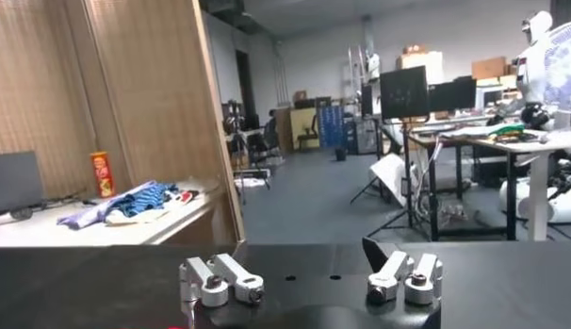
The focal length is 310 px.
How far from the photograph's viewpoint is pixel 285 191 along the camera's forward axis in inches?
162.92

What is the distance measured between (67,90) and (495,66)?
264.81 inches

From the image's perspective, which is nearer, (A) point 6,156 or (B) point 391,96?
(A) point 6,156

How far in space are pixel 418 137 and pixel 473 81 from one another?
181.2 cm

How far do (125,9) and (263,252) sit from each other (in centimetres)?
137.5

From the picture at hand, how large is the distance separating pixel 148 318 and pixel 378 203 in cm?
299.4

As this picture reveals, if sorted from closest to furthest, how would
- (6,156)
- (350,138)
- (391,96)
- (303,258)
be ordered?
(303,258) → (6,156) → (391,96) → (350,138)

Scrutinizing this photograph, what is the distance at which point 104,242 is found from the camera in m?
0.817

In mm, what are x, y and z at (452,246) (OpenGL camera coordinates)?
(296, -145, -535)

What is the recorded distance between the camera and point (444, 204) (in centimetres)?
284.7

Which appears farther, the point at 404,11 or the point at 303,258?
the point at 404,11

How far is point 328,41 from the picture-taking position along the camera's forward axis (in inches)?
277.00

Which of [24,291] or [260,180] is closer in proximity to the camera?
[24,291]

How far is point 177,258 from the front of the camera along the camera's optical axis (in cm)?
64.8

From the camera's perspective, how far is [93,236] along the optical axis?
34.67 inches

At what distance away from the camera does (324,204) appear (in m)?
3.419

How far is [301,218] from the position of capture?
10.140 ft

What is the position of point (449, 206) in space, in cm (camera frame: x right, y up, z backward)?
(141.1, -36.4, -261.1)

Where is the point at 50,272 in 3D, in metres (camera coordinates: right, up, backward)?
(-0.505, -0.233, -0.663)

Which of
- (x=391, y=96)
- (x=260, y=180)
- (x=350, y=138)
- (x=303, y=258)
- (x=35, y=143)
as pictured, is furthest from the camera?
(x=350, y=138)

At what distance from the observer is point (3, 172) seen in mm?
1292

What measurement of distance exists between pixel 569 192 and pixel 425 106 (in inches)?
52.56

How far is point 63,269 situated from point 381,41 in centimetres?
728.6
